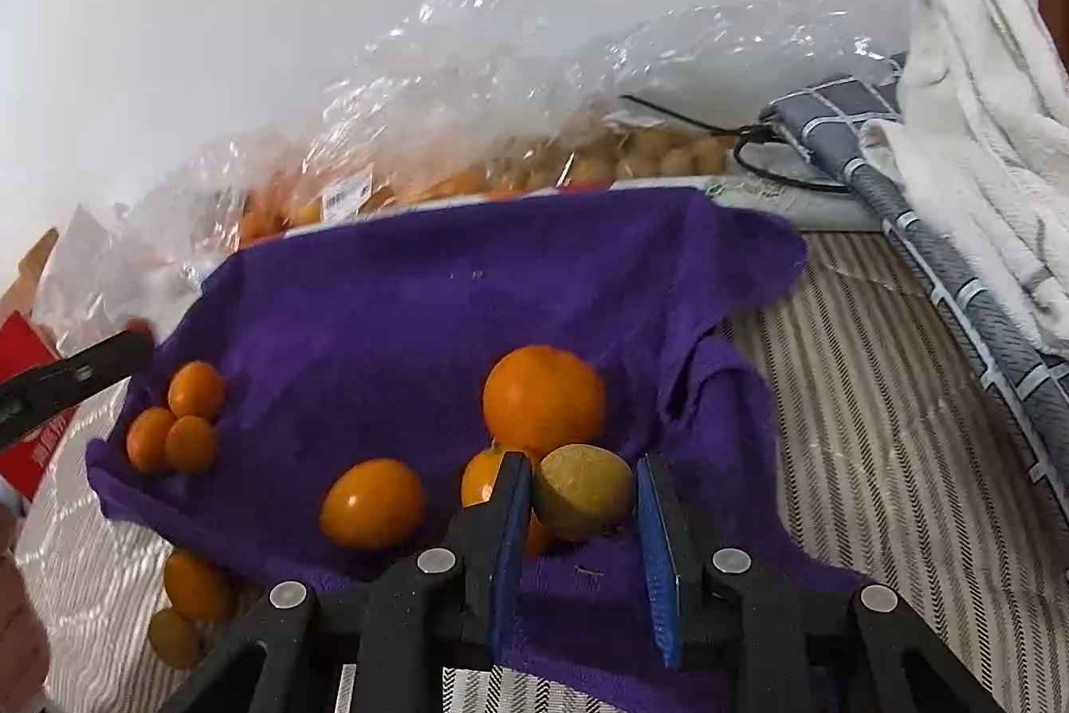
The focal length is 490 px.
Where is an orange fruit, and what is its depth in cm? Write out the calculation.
Location: (544, 399)
Endpoints: (484, 417), (600, 379)
Size in the image = √((600 - 484)² + (417 - 379)²) = 122 px
Physical size ≈ 4.1 cm
Depth = focal length × physical size / size in the image = 490 × 4.1 / 122 = 16.5 cm
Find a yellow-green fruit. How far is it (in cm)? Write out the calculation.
Location: (584, 489)
Endpoints: (555, 450), (608, 528)
Size in the image = √((608 - 555)² + (528 - 450)²) = 94 px
Physical size ≈ 2.3 cm
Depth = focal length × physical size / size in the image = 490 × 2.3 / 94 = 12.0 cm
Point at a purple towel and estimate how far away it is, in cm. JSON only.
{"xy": [355, 344], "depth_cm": 24.5}
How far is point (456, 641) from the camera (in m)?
0.064
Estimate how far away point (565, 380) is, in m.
0.158
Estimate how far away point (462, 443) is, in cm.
18.8
